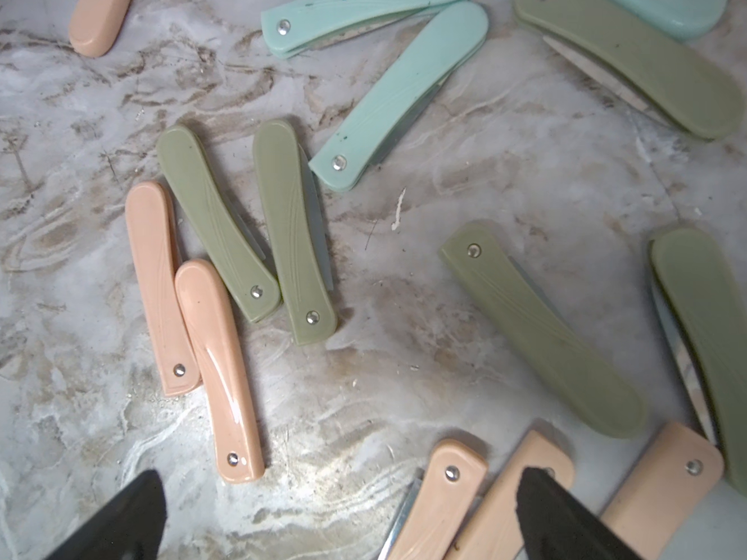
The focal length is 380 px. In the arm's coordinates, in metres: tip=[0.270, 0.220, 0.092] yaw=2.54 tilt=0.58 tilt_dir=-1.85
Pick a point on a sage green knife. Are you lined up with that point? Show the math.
Sage green knife: at (570, 366)
Spot straight below the gripper: (380, 408)
Gap right in the picture ≈ 0.077 m
Gap up in the picture ≈ 0.022 m
Picture right, in the arm's axes = (cos(yaw), sin(yaw)) = (cos(2.54), sin(2.54)) = (-0.824, 0.566)
Picture up, in the arm's axes = (-sin(yaw), cos(yaw)) = (-0.566, -0.824)
Move = gap right × picture right + gap up × picture up = 0.077 × (-0.824, 0.566) + 0.022 × (-0.566, -0.824) = (-0.076, 0.025) m
Target = tip + move = (0.270, 0.220) + (-0.076, 0.025) = (0.194, 0.245) m
Length of the move = √((-0.076)² + 0.025²) = 0.080 m
Lined up (within 0.02 m)? 0.080 ≥ 0.02, so no
